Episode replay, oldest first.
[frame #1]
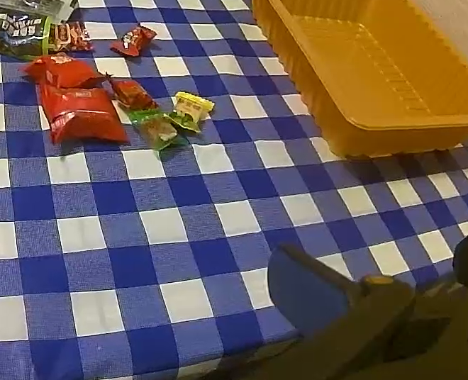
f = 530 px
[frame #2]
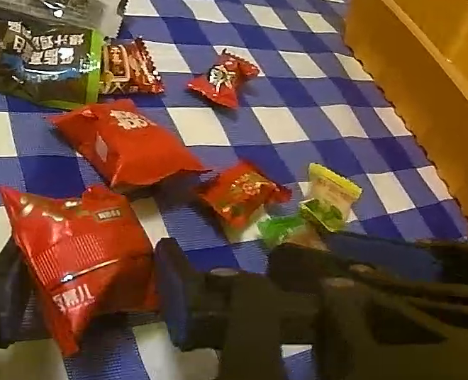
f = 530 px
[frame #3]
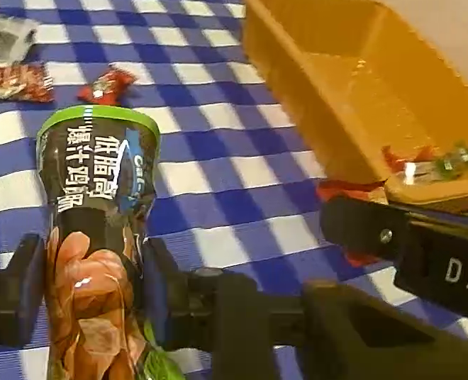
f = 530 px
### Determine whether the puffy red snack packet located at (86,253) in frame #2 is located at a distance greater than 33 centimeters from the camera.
no

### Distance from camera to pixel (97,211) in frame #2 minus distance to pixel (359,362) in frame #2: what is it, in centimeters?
6.8

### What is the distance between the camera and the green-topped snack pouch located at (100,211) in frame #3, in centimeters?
15.2

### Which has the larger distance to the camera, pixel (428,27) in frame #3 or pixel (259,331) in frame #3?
pixel (428,27) in frame #3

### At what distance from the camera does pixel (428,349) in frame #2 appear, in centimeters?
7.7

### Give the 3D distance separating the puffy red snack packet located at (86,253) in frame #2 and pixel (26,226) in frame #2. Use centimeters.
1.7

